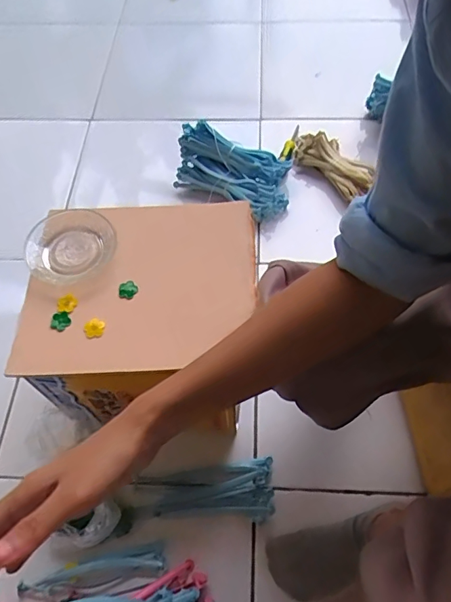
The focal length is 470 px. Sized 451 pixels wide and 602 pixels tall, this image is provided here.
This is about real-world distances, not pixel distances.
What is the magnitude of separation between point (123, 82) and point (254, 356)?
1.270m

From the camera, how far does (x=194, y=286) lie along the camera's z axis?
1.900 feet

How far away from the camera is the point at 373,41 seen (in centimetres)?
118.9

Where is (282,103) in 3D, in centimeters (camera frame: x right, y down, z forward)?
(13.4, -46.6, 111.1)

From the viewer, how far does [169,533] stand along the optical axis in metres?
0.655

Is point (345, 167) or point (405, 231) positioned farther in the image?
point (345, 167)

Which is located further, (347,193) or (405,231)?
(347,193)

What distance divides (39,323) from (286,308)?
1.061ft

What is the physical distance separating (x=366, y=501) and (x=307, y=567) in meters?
0.122

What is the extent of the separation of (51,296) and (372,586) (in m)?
0.438

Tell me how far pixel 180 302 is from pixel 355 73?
917 mm

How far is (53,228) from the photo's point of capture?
59.7 cm

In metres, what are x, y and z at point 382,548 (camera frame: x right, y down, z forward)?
(0.142, 0.223, 0.425)

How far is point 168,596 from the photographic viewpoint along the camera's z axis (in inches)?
23.16

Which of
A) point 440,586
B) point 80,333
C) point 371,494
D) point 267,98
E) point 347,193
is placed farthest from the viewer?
point 267,98

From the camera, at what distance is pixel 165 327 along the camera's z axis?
22.06 inches

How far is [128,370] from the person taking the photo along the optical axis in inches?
20.71

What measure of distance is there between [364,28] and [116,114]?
2.493 ft

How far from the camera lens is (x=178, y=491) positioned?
0.665 m

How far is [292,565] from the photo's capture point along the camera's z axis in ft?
2.049

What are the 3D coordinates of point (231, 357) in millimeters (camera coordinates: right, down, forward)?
(4, 41, 343)

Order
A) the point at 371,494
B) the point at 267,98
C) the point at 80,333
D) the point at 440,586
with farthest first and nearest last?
1. the point at 267,98
2. the point at 371,494
3. the point at 80,333
4. the point at 440,586
